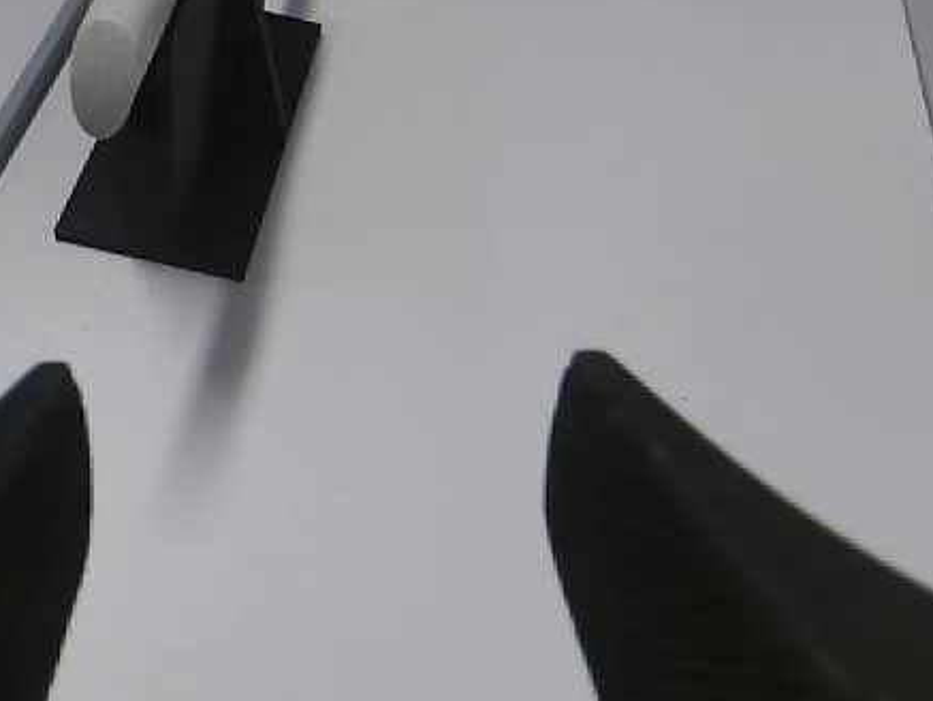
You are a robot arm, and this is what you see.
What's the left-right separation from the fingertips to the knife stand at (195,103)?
4.3 centimeters to the left.
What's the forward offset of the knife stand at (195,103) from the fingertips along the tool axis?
Roughly 26.9 centimeters.
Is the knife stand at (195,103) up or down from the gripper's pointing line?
Down.
